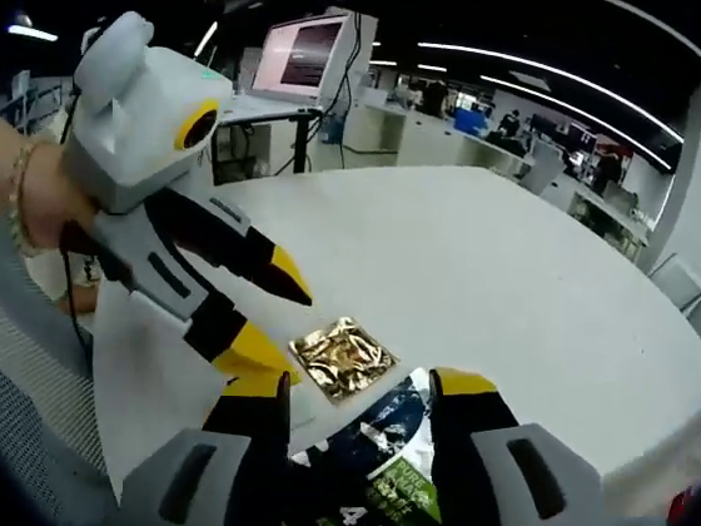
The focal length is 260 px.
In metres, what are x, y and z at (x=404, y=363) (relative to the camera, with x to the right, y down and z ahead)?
(0.045, 0.084, 0.207)

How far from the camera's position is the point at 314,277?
0.279 meters

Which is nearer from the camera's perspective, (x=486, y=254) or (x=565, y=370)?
(x=565, y=370)

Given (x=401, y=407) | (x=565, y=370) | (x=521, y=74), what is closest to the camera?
(x=401, y=407)

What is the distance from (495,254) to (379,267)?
20.6cm

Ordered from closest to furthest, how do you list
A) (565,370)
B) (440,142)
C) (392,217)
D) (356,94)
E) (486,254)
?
(565,370) → (486,254) → (392,217) → (440,142) → (356,94)

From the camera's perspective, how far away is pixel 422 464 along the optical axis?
0.437 ft

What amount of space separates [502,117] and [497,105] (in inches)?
10.75

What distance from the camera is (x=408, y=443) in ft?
0.478

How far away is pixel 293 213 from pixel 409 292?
210 millimetres

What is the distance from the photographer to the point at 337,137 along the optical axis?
3.473 metres

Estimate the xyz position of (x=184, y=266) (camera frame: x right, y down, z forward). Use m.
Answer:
(-0.084, 0.002, 0.116)

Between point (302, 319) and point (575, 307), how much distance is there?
0.386 m

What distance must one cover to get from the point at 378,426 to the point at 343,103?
3.788m

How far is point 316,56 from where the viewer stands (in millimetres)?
467

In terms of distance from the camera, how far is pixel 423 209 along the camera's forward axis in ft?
1.535

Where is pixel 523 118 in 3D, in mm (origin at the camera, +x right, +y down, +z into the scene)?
(3501, -2928, 3949)

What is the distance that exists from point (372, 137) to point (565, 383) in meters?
3.738

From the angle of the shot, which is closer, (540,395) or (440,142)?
(540,395)

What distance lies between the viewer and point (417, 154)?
2.600 metres

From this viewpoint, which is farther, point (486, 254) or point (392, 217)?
point (392, 217)

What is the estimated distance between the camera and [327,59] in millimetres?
451

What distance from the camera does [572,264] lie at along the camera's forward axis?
0.402 m
